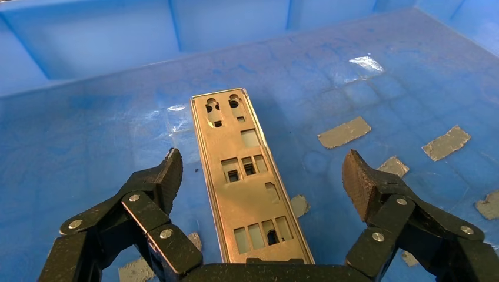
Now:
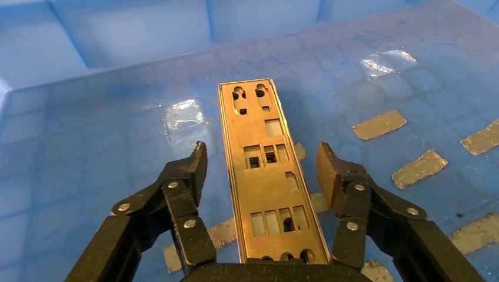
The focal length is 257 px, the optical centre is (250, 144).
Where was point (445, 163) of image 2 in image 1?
[407, 169]
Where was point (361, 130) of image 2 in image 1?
[325, 139]
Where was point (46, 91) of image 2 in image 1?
[3, 105]
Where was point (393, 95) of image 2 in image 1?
[359, 102]
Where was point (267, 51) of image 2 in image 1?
[236, 60]
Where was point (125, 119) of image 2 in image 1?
[87, 133]
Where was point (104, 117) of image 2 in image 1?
[64, 131]
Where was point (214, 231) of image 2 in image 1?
hidden
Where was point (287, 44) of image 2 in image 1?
[256, 53]
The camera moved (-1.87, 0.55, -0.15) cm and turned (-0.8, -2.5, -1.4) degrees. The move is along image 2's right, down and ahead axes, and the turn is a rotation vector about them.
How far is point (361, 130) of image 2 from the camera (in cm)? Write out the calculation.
Match in image 1: (325, 139)
Lens distortion: small
Corrected for the turn = (325, 139) rotated by (0.8, 2.5, 1.4) degrees = (338, 137)
Shift in x = 338 - 361 = -23 px
Pixels from centre = 338 - 250 = 88 px
Depth = (focal length * move right - pixels from centre * move ahead) / shift = (257 * (-1.87) - 88 * (-0.15)) / (-23) = (-480.59 - (-13.2)) / (-23) = -467.39 / (-23) = 20.3 cm
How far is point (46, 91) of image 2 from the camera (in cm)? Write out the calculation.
Match in image 1: (3, 105)
Lens distortion: small
Corrected for the turn = (3, 105) rotated by (0.8, 2.5, 1.4) degrees = (24, 97)
Shift in x = 24 - 46 = -22 px
Pixels from centre = 24 - 250 = -226 px
Depth = (focal length * move right - pixels from centre * move ahead) / shift = (257 * (-1.87) - (-226) * (-0.15)) / (-22) = (-480.59 - 33.9) / (-22) = -514.49 / (-22) = 23.4 cm
